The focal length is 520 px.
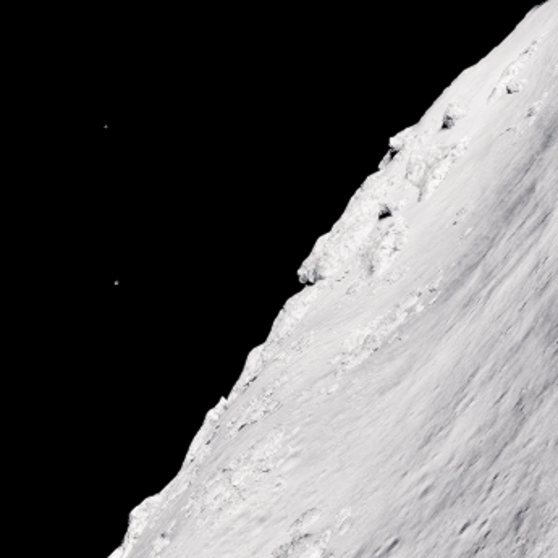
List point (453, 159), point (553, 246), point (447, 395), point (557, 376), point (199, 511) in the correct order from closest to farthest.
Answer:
1. point (557, 376)
2. point (447, 395)
3. point (553, 246)
4. point (199, 511)
5. point (453, 159)

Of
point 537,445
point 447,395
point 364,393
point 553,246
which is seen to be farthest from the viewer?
point 364,393

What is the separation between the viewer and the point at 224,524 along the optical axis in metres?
28.0

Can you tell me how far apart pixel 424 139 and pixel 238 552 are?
74.0 m

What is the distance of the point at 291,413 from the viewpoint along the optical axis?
35.0 meters

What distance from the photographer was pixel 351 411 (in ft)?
93.4

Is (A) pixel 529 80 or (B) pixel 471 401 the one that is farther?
(A) pixel 529 80

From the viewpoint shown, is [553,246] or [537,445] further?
[553,246]

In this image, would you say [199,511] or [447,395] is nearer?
[447,395]

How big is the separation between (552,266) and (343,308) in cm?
3319

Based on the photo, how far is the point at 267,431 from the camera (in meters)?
35.4

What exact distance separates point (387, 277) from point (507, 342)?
3248cm

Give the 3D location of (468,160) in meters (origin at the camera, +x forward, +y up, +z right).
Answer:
(66.05, 13.34, 22.03)

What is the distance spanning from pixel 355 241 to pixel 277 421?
44350mm

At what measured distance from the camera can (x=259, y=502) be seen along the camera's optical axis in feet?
88.9

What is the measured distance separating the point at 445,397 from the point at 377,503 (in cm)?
547

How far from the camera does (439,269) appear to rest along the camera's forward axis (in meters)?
42.6

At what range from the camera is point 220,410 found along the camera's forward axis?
61.8m

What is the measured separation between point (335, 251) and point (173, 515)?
49.2 meters

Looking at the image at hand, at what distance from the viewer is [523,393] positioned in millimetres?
16100

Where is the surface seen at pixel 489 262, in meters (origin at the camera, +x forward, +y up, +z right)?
(31.57, 0.67, 12.01)

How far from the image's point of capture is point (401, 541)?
1540cm

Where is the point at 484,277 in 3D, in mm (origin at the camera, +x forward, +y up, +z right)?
(30085, -159, 11237)
